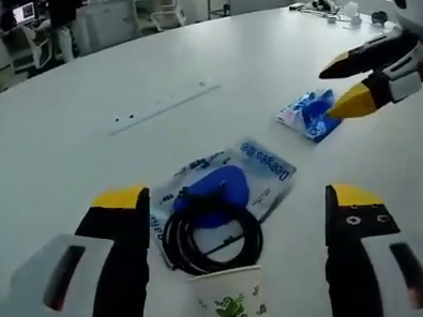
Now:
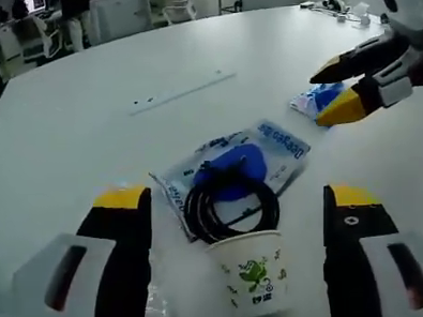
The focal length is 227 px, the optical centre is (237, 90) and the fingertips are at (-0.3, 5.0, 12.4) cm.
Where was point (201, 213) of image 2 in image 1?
[181, 241]
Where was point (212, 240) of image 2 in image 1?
[192, 270]
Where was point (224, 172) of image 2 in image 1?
[203, 199]
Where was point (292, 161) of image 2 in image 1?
[277, 183]
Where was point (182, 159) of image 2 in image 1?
[161, 183]
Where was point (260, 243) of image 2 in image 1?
[237, 280]
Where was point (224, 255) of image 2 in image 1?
[202, 288]
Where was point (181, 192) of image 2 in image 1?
[160, 219]
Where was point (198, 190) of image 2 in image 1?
[177, 216]
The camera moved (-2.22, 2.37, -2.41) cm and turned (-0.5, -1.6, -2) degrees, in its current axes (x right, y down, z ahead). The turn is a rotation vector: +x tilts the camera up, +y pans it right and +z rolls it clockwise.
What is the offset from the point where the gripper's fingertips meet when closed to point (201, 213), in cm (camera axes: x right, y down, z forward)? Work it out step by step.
Match in image 1: (181, 241)
Lens distortion: too large to triangulate
Depth ≈ 23.9 cm
Right of the camera ≈ -4.4 cm
Down from the camera ≈ 14.7 cm
Offset = (right, down, depth) - fingertips = (-4.4, 14.7, 23.9) - (-0.3, 5.0, 12.4) = (-4.1, 9.7, 11.5) cm
Between the fingers? no
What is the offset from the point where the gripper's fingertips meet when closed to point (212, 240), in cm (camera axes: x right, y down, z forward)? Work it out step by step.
Match in image 1: (192, 270)
Lens distortion: too large to triangulate
Depth ≈ 21.4 cm
Right of the camera ≈ -2.9 cm
Down from the camera ≈ 17.0 cm
Offset = (right, down, depth) - fingertips = (-2.9, 17.0, 21.4) - (-0.3, 5.0, 12.4) = (-2.6, 12.0, 9.0) cm
Between the fingers? no
